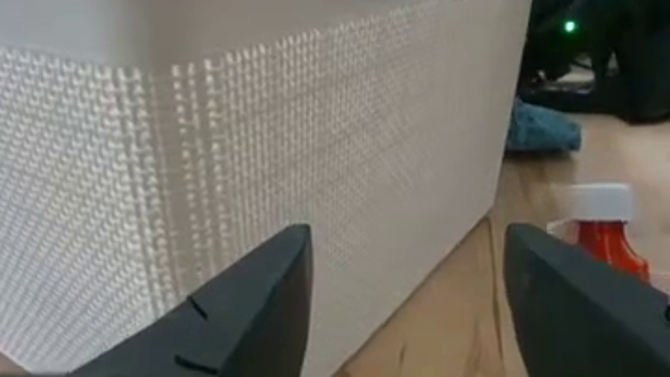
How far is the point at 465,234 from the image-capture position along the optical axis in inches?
17.61

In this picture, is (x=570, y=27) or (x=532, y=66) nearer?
(x=570, y=27)

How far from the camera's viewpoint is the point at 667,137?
2.102 ft

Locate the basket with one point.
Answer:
(168, 118)

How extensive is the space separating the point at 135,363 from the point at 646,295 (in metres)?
0.06

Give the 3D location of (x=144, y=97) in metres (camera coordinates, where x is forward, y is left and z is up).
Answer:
(0.171, 0.054, 0.026)

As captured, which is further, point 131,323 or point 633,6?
point 633,6

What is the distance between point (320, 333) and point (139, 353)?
241 millimetres

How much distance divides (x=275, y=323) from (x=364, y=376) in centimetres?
27.4

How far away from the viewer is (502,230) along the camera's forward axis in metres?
0.47

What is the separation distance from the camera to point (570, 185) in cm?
54.2

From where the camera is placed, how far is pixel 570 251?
92mm

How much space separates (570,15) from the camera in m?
0.48

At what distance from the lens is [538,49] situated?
0.51m

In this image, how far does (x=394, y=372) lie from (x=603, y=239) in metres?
0.13

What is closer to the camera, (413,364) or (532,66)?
(413,364)

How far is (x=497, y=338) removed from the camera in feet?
1.18

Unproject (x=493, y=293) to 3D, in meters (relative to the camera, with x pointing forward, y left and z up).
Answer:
(0.399, -0.104, -0.069)
